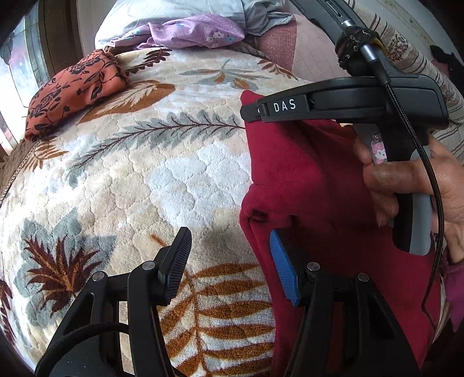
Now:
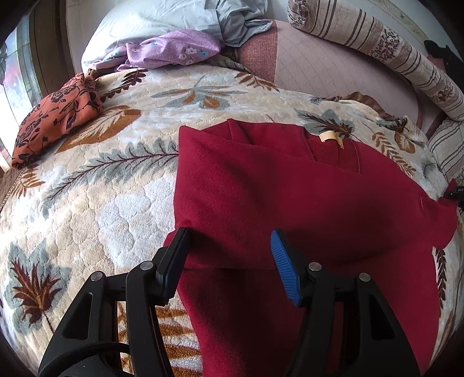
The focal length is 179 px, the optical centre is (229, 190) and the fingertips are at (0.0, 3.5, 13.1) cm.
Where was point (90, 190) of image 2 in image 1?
[133, 155]
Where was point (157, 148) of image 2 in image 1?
[202, 119]
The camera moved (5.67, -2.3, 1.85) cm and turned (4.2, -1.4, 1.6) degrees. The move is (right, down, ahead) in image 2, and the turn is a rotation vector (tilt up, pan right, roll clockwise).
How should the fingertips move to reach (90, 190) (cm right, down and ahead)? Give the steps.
Same point in image 1: (133, 155)
Lens distortion: too large to triangulate
Estimated depth ≈ 15.9 cm
Right of the camera ≈ -15.8 cm
Down from the camera ≈ 0.1 cm
Offset = (right, down, depth) − fingertips = (-15.8, 0.1, 15.9) − (0.0, 3.5, 13.1) = (-15.8, -3.4, 2.8) cm
Is that point where the fingertips would close? no
